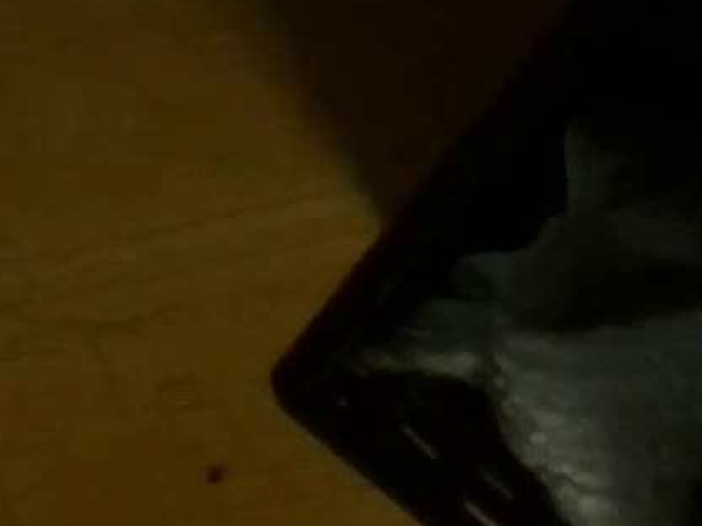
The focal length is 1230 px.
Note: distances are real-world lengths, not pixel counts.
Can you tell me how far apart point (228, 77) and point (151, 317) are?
0.195 ft

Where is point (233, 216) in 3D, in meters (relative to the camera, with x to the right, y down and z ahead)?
(-0.026, -0.010, 0.297)

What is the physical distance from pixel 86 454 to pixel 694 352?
0.184 m

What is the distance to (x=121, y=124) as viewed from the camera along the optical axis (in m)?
0.299

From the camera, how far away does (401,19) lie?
0.931 ft

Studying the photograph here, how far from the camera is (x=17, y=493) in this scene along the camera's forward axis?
1.038 feet

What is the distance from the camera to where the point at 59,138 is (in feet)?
0.992

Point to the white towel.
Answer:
(664, 411)

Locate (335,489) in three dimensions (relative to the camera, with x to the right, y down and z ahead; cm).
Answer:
(-0.4, 5.6, 30.1)

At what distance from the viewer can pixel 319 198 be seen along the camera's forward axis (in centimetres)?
29.3

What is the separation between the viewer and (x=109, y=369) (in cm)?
30.8

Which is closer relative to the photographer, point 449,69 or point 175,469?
point 449,69

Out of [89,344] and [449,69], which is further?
[89,344]

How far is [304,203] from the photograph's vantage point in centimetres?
29.3

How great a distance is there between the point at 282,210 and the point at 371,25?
0.153 feet

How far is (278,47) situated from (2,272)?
0.086 metres

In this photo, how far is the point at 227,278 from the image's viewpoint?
0.981 feet
